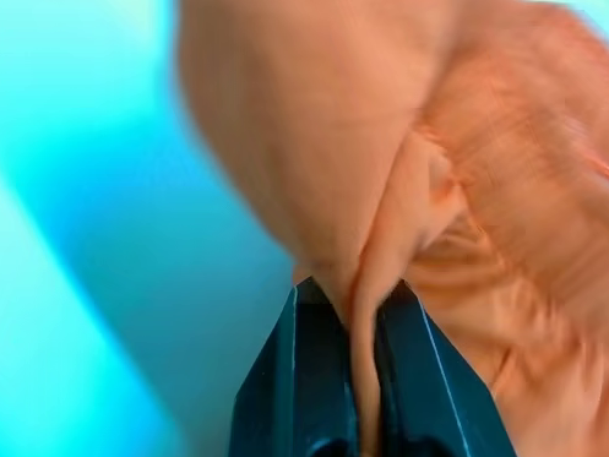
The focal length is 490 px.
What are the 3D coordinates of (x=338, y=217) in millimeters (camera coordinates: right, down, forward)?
(5, -2, 68)

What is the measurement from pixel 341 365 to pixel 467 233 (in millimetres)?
54

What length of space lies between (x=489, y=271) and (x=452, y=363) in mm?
46

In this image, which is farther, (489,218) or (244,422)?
(489,218)

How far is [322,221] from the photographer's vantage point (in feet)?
0.224

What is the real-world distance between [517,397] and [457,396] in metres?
0.050

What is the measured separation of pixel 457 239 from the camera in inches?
4.03

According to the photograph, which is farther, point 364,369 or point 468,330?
point 468,330

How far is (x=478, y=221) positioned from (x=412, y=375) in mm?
53

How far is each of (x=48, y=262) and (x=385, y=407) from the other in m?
0.092

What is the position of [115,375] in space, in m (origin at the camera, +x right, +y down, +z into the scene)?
(-0.043, 0.034, 0.111)

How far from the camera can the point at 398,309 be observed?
6.9 centimetres

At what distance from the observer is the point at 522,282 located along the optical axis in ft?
0.352

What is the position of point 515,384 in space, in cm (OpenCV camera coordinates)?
(4.6, 3.4, 10.3)

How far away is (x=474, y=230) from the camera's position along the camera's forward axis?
105 millimetres

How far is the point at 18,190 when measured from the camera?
12.5 centimetres

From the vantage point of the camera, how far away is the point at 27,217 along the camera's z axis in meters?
0.122

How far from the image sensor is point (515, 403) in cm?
10.1

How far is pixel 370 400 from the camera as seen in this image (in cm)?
6.4
